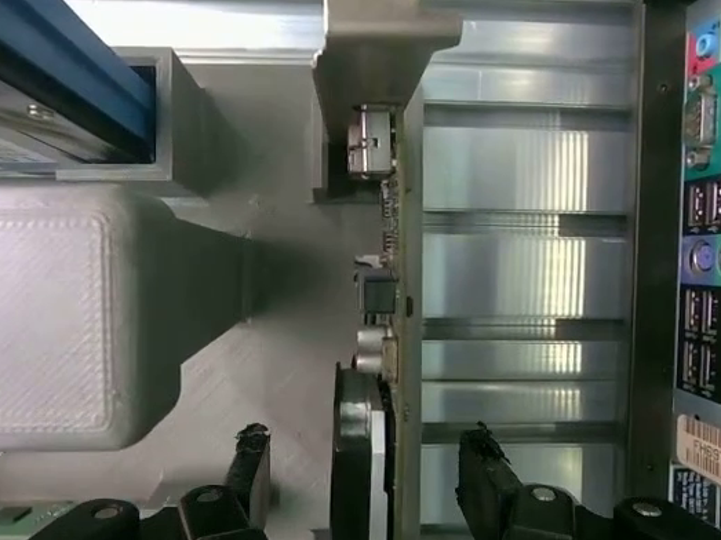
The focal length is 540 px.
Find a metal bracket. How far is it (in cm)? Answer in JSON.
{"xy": [381, 35], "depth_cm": 7.5}
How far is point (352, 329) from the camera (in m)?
0.198
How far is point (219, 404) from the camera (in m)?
0.197
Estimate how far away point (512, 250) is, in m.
0.204
